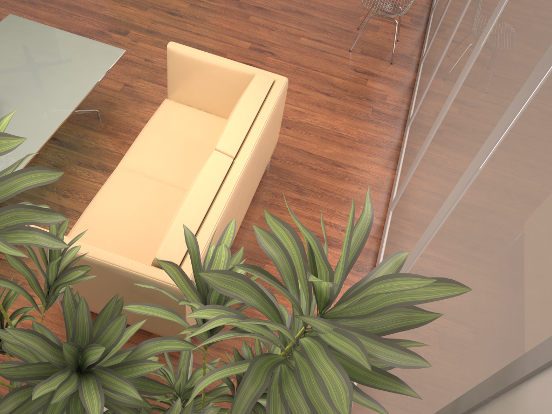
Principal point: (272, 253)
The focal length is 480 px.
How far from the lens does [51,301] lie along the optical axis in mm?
1773

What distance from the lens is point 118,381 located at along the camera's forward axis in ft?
4.60

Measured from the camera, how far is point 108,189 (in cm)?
295

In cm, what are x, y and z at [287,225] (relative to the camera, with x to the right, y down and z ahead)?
(3, -6, 105)

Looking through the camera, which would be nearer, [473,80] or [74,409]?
[74,409]

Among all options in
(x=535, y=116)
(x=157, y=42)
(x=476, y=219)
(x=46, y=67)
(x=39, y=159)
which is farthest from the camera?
(x=157, y=42)

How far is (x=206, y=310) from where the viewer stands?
137cm

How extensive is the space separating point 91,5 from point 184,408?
4701 millimetres

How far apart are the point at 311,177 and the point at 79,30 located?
267 centimetres

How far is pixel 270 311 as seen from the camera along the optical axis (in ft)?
4.18

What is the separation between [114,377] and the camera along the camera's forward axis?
1.42 metres

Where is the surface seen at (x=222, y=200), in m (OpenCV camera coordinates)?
(-0.27, -0.28, 2.54)

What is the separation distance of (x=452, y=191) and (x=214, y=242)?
3.91ft

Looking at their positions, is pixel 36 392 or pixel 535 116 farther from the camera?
pixel 535 116

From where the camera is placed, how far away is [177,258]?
228 centimetres

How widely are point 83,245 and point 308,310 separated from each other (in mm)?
1479

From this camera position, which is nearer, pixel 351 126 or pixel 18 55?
pixel 18 55

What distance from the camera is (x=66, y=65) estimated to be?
3.33 metres

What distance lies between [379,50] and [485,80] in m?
3.12

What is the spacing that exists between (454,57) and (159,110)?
6.67 ft

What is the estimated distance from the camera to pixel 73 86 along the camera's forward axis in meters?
3.22

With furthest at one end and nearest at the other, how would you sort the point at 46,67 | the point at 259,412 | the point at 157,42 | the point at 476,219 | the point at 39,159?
1. the point at 157,42
2. the point at 39,159
3. the point at 46,67
4. the point at 259,412
5. the point at 476,219

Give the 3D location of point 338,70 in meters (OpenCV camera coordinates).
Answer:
(0.65, -1.79, 4.67)
